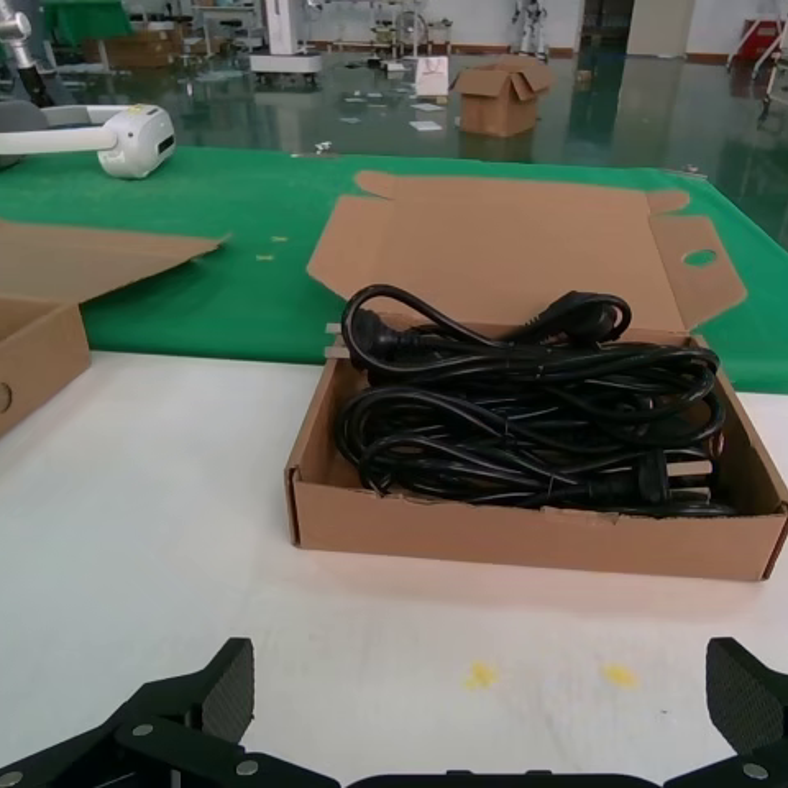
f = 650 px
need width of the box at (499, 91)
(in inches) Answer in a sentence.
The box at (499, 91) has a width of 16.9 in.

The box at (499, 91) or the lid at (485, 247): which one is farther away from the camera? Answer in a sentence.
Of the box at (499, 91) and the lid at (485, 247), the one farther from the camera is the box.

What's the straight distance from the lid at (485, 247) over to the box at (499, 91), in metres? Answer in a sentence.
The straight-line distance between the lid at (485, 247) and the box at (499, 91) is 3.578 m.

